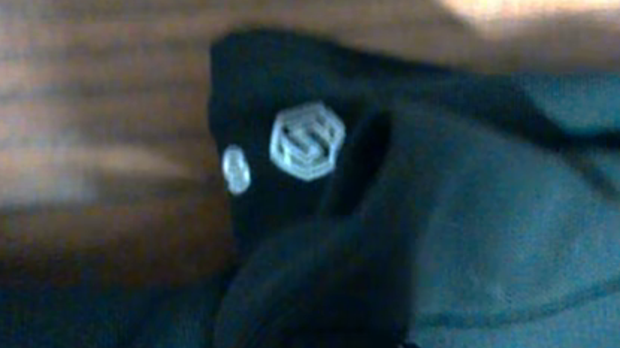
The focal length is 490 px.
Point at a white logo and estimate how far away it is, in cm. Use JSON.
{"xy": [308, 136], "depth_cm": 11.3}
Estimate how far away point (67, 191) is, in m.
0.130
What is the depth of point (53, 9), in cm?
11.8
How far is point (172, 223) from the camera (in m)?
0.137
